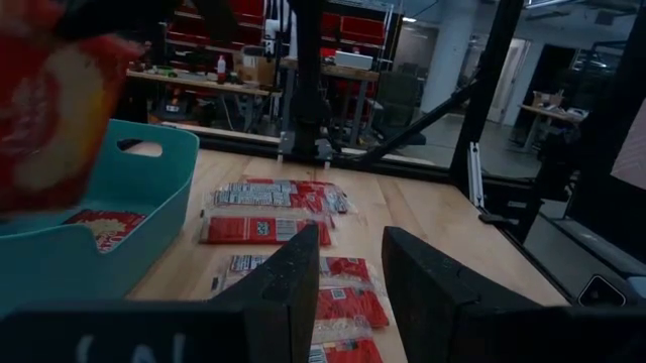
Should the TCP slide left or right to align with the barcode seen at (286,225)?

left

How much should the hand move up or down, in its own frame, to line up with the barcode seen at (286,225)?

down: 15.7 centimetres

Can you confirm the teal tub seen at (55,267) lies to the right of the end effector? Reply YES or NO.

NO

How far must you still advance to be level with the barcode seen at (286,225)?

about 31.9 centimetres

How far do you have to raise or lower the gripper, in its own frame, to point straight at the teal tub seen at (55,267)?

down: 6.6 centimetres

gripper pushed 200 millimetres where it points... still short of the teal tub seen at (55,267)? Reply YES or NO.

NO

